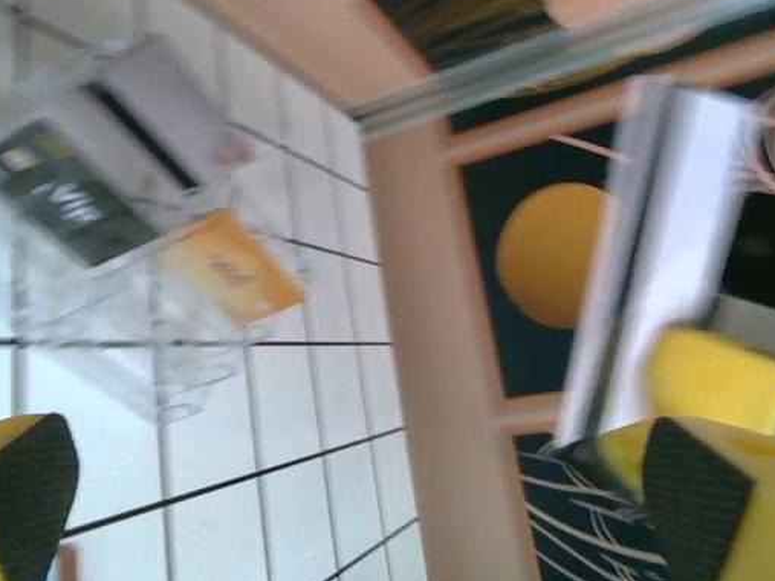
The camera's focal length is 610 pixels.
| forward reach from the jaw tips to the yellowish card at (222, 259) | 25 cm |
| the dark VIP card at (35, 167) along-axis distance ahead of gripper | 20 cm |
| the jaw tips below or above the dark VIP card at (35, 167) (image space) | below |
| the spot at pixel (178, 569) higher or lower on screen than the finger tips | lower |
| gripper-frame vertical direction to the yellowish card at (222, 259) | down |
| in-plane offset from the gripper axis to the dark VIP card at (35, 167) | 15 cm left, then 3 cm down |
